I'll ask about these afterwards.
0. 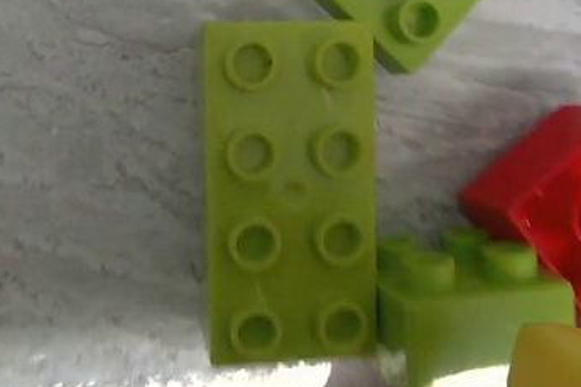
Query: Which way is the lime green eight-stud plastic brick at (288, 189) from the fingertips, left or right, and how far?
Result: Should be 11 millimetres right.
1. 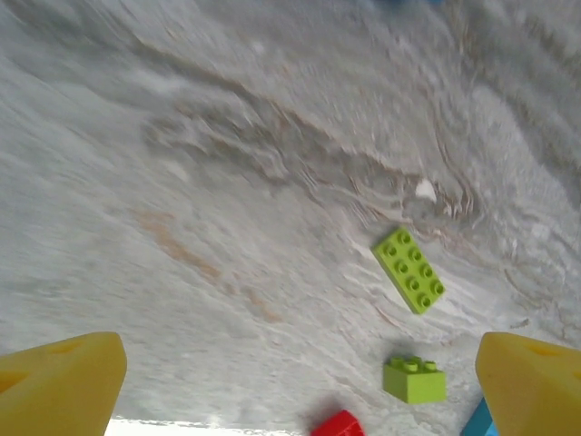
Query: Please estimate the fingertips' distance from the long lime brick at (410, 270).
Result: The long lime brick at (410, 270) is 203 millimetres away.
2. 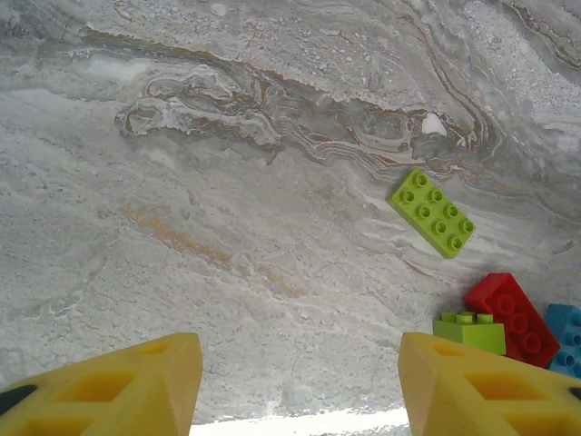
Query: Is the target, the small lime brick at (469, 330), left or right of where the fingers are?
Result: right
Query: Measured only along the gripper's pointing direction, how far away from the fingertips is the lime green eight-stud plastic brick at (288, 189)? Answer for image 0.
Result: Roughly 35 millimetres.
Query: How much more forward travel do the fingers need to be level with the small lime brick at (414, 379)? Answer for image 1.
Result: About 103 millimetres along the axis.
